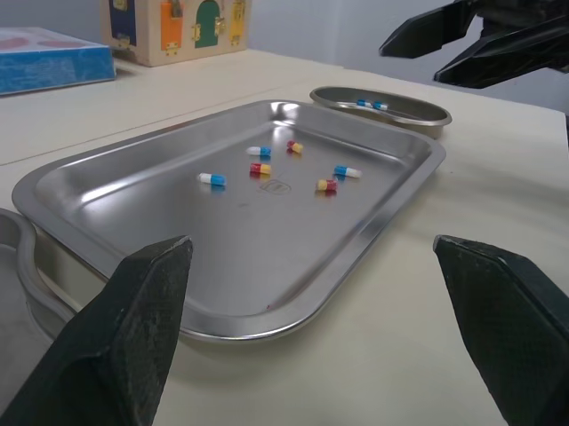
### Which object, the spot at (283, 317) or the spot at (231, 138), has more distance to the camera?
spot at (231, 138)

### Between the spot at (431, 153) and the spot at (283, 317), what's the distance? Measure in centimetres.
23.8

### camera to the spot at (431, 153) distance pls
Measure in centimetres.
31.1

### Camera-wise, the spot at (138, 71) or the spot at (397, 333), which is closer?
spot at (397, 333)

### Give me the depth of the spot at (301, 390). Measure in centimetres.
13.1

